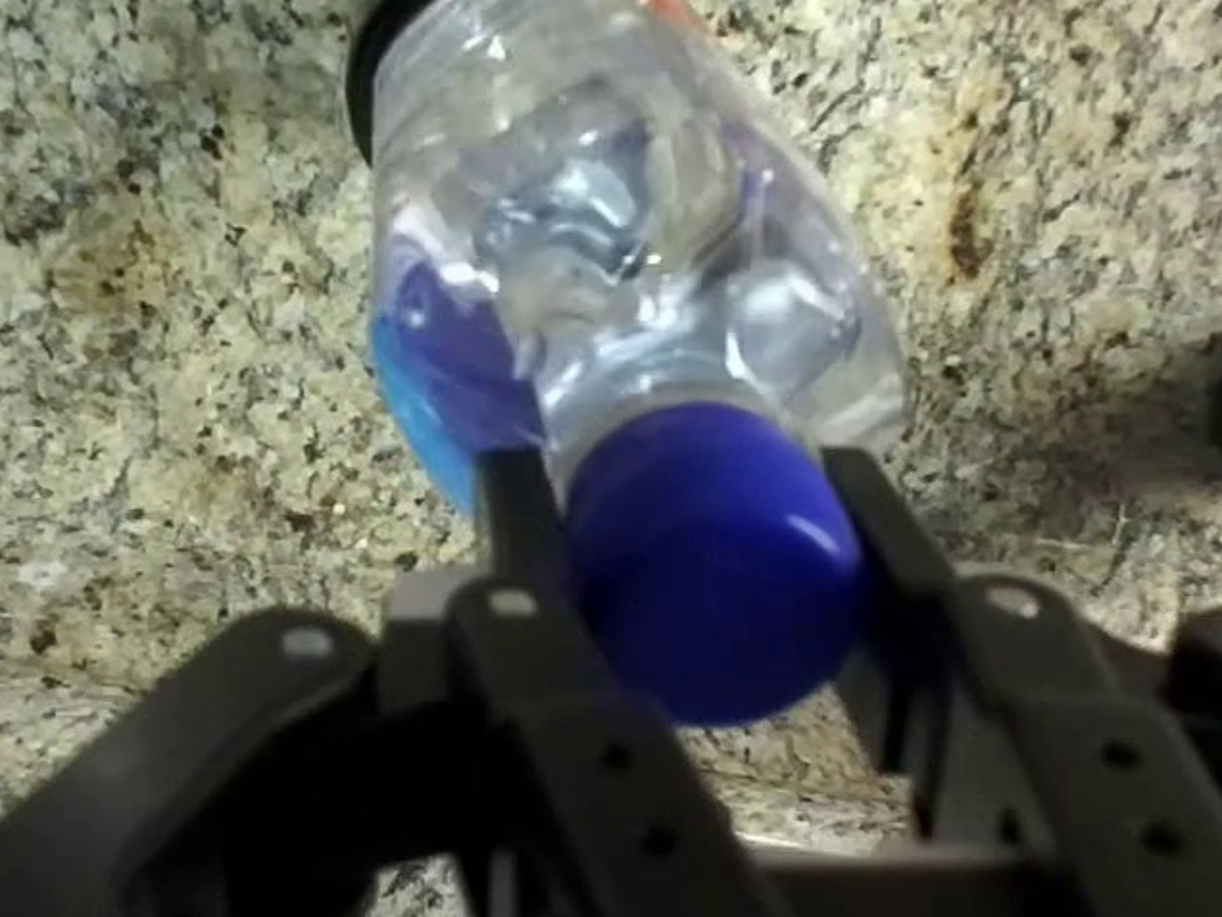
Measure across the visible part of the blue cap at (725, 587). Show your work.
Physical size: about 3.4 cm
Endpoints: (637, 418), (787, 704)
Size in the image = sqrt((787 - 637)^2 + (704 - 418)^2) = 323 px
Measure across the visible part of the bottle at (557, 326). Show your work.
Physical size: about 6.5 cm
Endpoints: (408, 439), (794, 150)
Size in the image = sqrt((794 - 408)^2 + (439 - 150)^2) = 482 px
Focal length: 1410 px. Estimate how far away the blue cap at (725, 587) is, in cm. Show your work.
Distance = focal length * physical size / size in the image = 1410 * 3.4 / 323 = 14.8 cm
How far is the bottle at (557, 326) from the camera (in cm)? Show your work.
Distance = focal length * physical size / size in the image = 1410 * 6.5 / 482 = 19.0 cm
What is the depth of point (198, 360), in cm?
45.9
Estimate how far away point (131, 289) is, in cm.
44.6
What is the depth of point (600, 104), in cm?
19.4
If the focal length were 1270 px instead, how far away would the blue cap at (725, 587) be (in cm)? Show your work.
Distance = focal length * physical size / size in the image = 1270 * 3.4 / 323 = 13.4 cm
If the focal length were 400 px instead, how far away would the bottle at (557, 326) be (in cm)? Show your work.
Distance = focal length * physical size / size in the image = 400 * 6.5 / 482 = 5.4 cm
